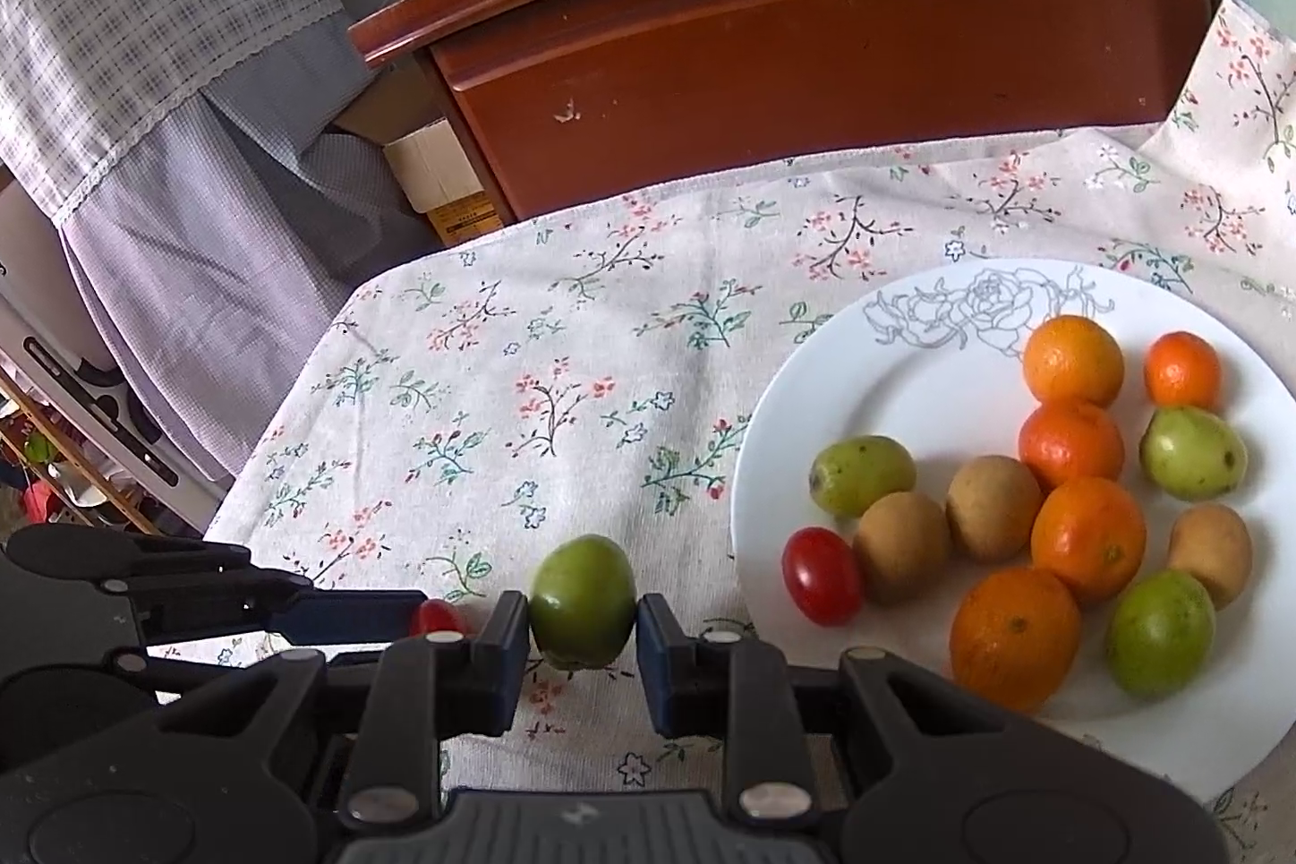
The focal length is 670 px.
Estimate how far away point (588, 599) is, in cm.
14.4
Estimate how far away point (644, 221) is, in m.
0.35
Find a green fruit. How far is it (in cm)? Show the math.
Position in the image: (584, 600)
Edge pixels: (582, 536), (582, 668)
Size in the image = 668 - 536 = 132 px
Real size ≈ 3.0 cm
Distance = focal length × real size / size in the image = 670 × 3.0 / 132 = 15.2 cm
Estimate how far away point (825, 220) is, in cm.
28.1
